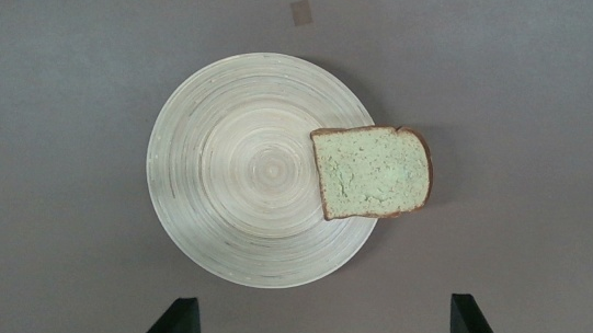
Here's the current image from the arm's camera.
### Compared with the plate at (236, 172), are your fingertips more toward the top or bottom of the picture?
The fingertips are nearer the bottom of the picture than the plate at (236, 172).

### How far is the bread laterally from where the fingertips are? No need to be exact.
The sideways correction needed to align the end effector with the bread is 32 millimetres to the right.

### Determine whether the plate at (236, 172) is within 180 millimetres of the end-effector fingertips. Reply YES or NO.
NO

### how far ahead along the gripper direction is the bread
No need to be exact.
In the gripper's forward direction, the gap from the tips to the bread measures 342 millimetres.

